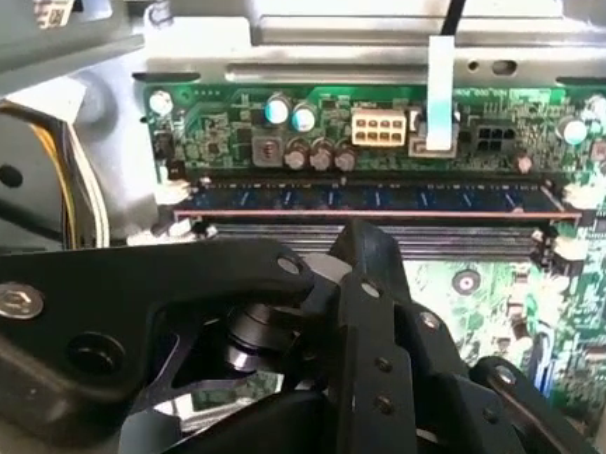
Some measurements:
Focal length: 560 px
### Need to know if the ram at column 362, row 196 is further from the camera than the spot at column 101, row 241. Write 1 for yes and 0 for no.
0

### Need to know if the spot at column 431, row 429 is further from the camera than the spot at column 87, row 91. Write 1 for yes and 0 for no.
0

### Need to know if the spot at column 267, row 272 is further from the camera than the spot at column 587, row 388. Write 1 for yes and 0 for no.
0

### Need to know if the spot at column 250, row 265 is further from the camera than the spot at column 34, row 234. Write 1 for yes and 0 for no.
0

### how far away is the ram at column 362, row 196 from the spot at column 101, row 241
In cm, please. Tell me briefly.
Somewhere around 11.1 cm.

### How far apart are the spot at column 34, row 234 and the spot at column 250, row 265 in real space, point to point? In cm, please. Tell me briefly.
Roughly 17.8 cm.

